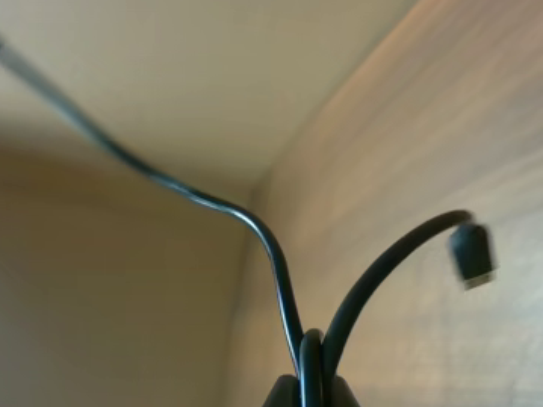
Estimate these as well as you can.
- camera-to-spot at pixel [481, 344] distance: 29.8 centimetres
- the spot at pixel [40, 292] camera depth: 86.3 centimetres
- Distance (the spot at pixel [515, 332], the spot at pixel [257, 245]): 63.0 centimetres
